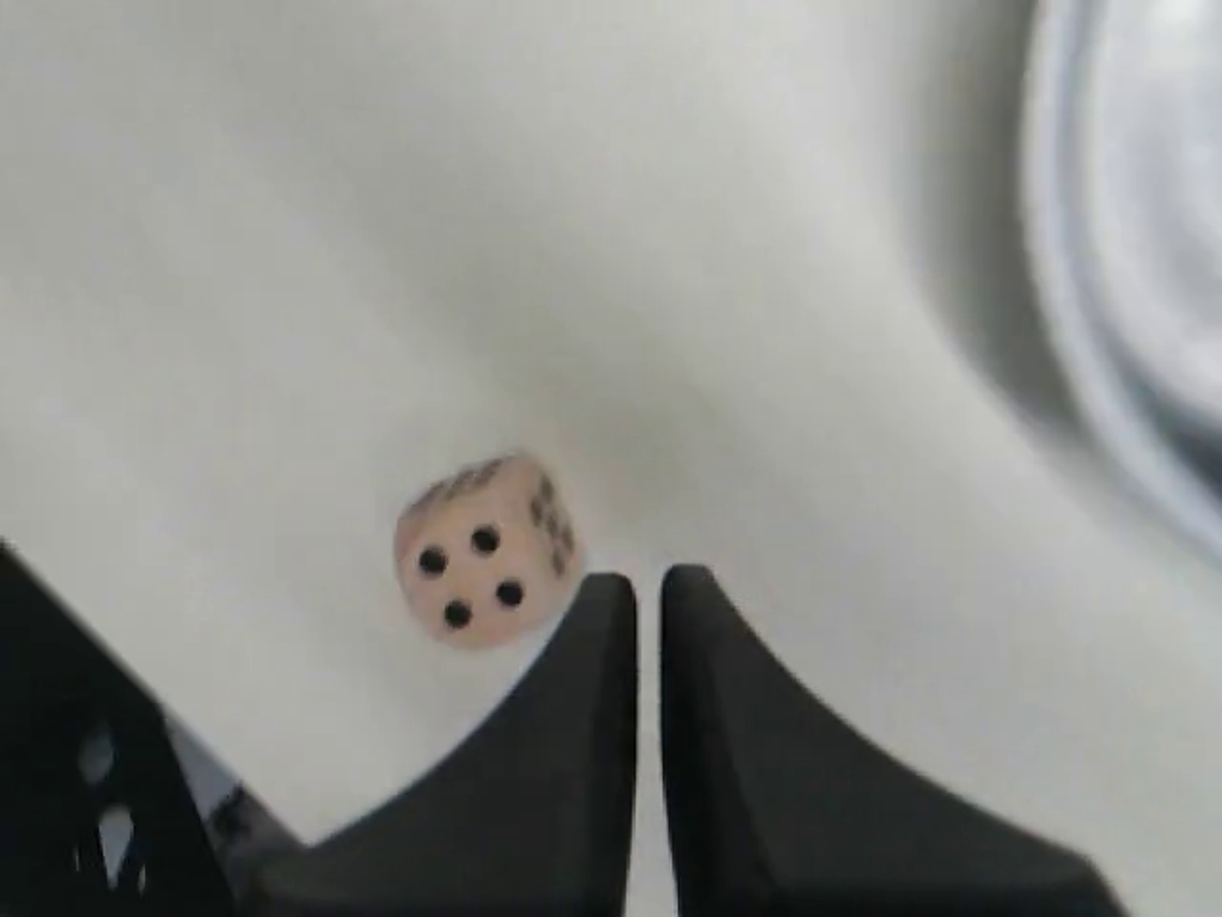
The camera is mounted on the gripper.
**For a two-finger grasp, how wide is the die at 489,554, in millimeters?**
38 millimeters.

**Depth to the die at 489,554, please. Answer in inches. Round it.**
7 inches.

